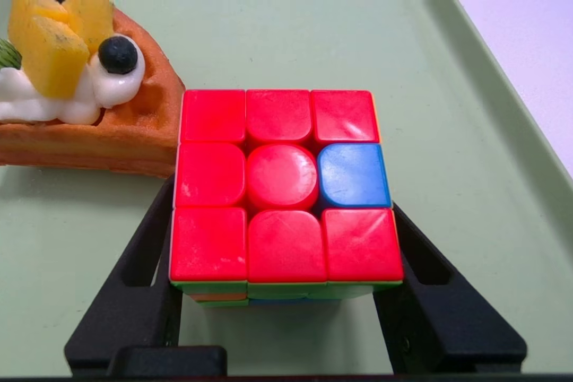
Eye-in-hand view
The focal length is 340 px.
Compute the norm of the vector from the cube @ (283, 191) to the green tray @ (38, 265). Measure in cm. 11.4cm
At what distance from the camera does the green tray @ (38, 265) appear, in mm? 143mm
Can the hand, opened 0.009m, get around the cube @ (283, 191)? no
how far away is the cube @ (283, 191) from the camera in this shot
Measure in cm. 9.2cm
